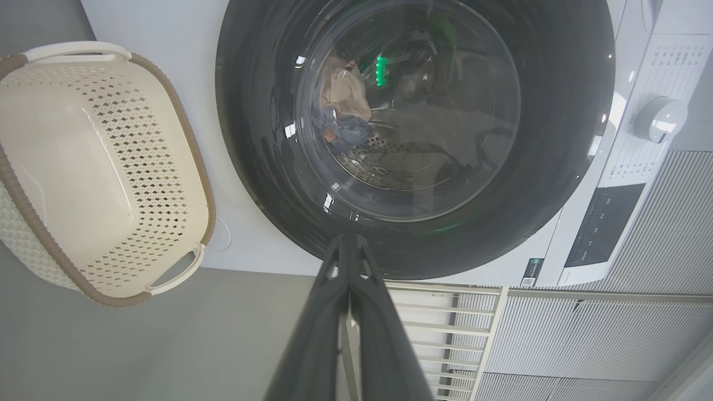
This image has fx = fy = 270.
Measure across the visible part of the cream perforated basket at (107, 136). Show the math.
Actual size ≈ 29.0 cm
Edges: (107, 43), (107, 305)
Size in pixels = 305 − 43 = 262 px
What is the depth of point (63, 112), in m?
0.348
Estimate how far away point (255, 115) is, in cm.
34.2
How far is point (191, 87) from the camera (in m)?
0.374
